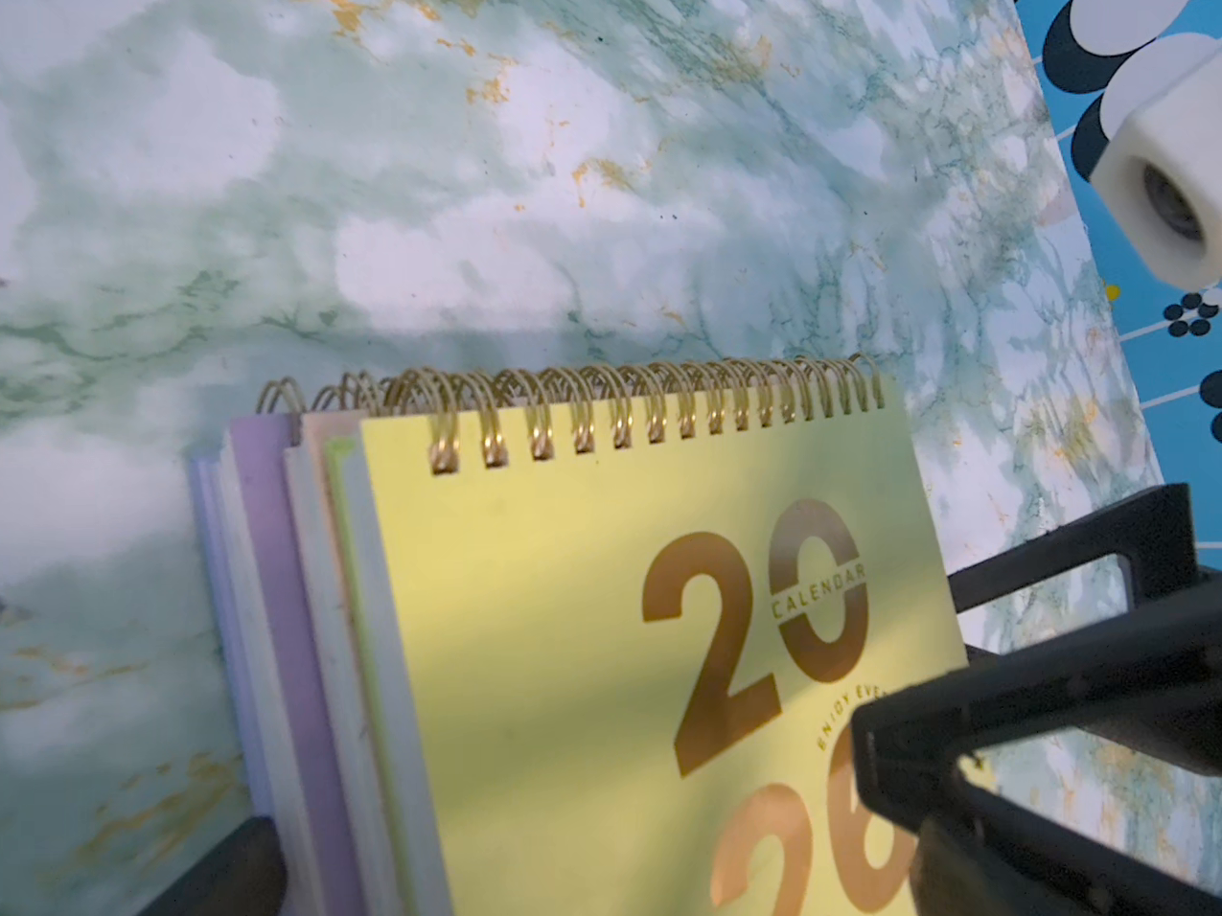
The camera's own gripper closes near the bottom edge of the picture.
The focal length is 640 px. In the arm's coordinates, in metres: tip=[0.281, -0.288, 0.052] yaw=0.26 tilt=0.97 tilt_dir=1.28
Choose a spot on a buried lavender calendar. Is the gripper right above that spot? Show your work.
Buried lavender calendar: at (288, 644)
Where the gripper would land: (583, 848)
Gap right in the image ≈ -0.039 m
Gap up in the image ≈ 0.028 m
Image right, in the arm's axes = (cos(yaw), sin(yaw)) = (cos(0.26), sin(0.26)) = (0.966, 0.257)
Image up, in the arm's axes = (-sin(yaw), cos(yaw)) = (-0.257, 0.966)
Move = gap right × image right + gap up × image up = -0.039 × (0.966, 0.257) + 0.028 × (-0.257, 0.966) = (-0.045, 0.017) m
Goal = tip + move = (0.281, -0.288) + (-0.045, 0.017) = (0.236, -0.271) m
Length of the move = √((-0.045)² + 0.017²) = 0.048 m
Lined up (within 0.02 m)? 0.048 ≥ 0.02, so no
